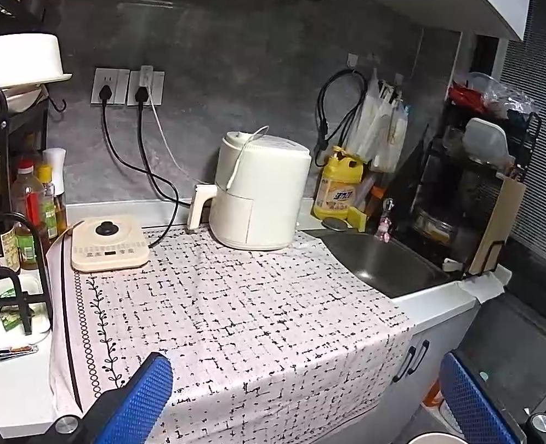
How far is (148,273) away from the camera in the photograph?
2.118ft

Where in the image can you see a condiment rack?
[3,218]

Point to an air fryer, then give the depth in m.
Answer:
[258,194], 0.745 m

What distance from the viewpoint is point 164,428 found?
389 millimetres

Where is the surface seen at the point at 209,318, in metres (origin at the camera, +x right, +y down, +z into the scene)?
(-0.111, 0.163, 0.557)

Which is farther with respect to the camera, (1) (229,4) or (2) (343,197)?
(2) (343,197)

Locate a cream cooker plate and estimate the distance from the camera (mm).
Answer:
(110, 244), 664 mm

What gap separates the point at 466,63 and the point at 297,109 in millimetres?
651

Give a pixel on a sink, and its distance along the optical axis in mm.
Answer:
[384, 260], 1061 mm

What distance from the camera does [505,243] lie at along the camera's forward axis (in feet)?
3.041

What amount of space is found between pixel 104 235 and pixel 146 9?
539 mm

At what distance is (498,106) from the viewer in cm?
80.5

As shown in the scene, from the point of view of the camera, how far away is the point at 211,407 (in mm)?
419

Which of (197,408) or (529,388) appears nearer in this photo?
(197,408)

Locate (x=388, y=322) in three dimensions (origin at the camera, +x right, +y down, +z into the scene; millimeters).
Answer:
(233, 202, 633)

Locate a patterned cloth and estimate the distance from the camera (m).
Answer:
(239, 326), 0.554 m

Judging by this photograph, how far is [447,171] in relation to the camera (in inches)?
43.43

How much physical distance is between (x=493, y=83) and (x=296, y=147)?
27.77 inches

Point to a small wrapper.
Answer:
(14,351)

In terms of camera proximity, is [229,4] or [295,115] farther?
[295,115]

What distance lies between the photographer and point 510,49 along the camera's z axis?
34.68 inches

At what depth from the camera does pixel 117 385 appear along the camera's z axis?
15.05 inches

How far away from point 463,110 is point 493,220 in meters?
0.382
